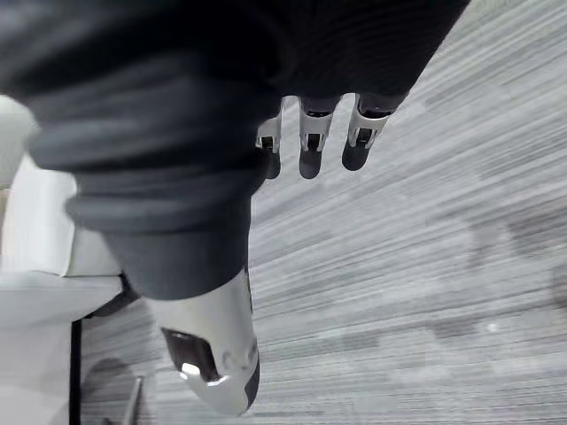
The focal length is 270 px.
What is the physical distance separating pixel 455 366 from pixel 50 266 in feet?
3.42

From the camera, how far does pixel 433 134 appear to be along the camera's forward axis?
0.58m

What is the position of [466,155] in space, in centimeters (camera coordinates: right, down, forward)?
(38.1, -13.2, 53.7)

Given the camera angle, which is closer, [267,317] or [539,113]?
[539,113]

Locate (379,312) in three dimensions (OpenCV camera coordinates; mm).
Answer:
(219, 195, 568)

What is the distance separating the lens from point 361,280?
0.60 m

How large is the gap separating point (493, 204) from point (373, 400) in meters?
0.45

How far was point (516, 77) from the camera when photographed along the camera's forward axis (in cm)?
51.5

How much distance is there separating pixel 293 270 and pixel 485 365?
1.394 feet

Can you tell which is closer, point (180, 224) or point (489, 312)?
point (180, 224)

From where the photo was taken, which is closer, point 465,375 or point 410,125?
point 465,375

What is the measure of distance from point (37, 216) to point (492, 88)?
4.213 ft

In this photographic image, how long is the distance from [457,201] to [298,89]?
577 millimetres

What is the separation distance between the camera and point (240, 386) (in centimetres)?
7.4

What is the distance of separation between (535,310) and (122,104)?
0.62m

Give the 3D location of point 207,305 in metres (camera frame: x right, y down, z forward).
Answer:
(-0.015, 0.019, 0.060)

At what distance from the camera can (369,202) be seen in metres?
0.63

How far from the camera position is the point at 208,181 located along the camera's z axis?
0.05 m

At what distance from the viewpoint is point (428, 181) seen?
565 mm

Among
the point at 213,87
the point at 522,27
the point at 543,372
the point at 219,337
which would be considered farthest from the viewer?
the point at 522,27

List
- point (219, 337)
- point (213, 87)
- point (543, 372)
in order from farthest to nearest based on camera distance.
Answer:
1. point (543, 372)
2. point (219, 337)
3. point (213, 87)

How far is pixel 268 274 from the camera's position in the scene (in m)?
0.77

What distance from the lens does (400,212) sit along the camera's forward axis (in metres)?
0.58
